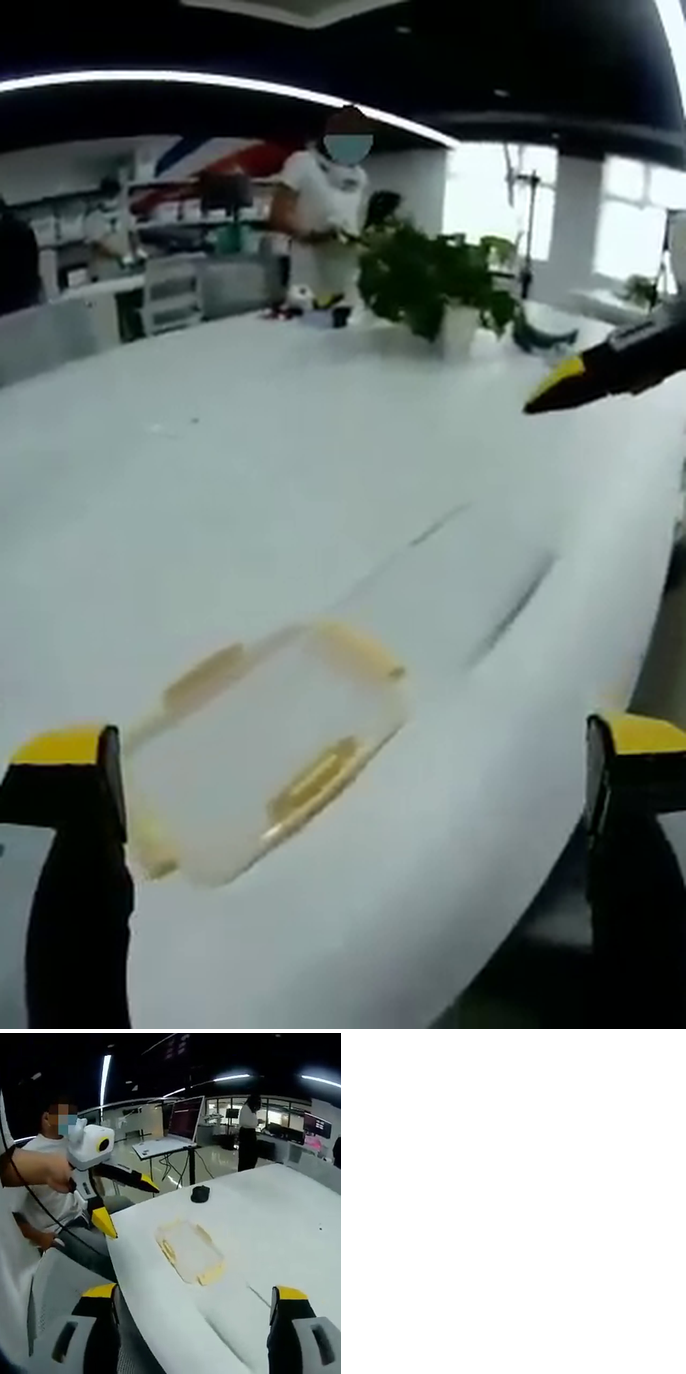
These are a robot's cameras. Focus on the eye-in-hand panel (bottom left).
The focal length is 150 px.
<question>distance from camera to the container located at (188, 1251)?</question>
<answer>about 33.2 cm</answer>
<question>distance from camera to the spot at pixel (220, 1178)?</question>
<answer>about 67.1 cm</answer>
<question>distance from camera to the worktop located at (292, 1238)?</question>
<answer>about 31.1 cm</answer>
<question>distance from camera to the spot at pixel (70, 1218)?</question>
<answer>about 70.8 cm</answer>
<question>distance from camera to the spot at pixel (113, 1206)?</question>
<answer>about 93.8 cm</answer>
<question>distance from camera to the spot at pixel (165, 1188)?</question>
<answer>about 216.8 cm</answer>
